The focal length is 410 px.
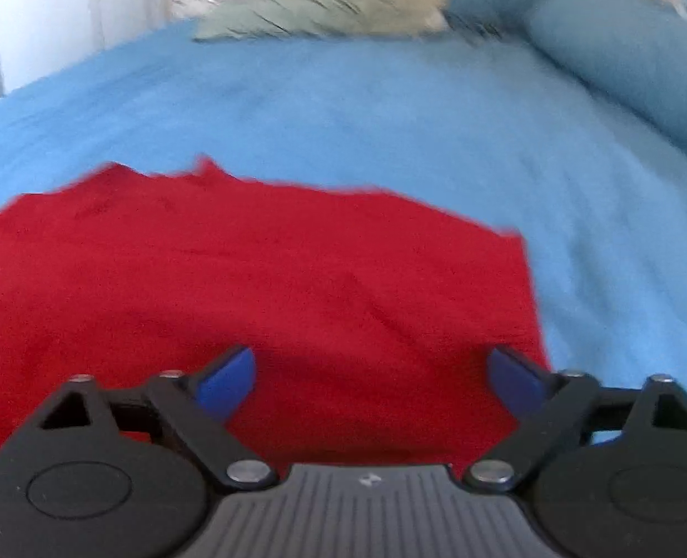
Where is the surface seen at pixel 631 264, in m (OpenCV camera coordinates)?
(0.144, -0.006, 0.170)

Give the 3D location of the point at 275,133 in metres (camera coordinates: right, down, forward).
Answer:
(-0.057, -0.120, 0.322)

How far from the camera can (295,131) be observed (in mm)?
325

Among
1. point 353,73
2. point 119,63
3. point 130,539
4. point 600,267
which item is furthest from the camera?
point 119,63

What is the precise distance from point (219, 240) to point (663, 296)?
21.1 centimetres

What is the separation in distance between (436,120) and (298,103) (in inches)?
5.83

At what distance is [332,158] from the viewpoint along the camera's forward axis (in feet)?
0.902

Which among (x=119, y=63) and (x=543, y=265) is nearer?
(x=543, y=265)

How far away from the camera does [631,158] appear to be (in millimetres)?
269

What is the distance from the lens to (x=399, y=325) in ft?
0.432

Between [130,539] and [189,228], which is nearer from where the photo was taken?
[130,539]

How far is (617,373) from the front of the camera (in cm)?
12.3

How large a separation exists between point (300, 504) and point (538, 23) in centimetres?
92.1

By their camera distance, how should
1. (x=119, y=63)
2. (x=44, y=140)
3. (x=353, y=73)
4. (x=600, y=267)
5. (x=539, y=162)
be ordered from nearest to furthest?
(x=600, y=267) < (x=539, y=162) < (x=44, y=140) < (x=353, y=73) < (x=119, y=63)

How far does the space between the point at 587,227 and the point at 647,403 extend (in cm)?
15.8

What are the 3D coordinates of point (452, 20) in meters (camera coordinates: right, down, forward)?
(0.301, -0.735, 0.974)

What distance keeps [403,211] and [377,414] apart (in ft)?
0.345

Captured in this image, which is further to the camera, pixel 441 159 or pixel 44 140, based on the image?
pixel 44 140

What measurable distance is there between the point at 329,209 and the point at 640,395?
0.517 feet

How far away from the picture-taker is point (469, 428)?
0.111 meters

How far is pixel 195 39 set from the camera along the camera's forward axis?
889 mm

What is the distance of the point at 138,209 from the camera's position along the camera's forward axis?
0.660ft

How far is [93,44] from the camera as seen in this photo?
1.067 metres
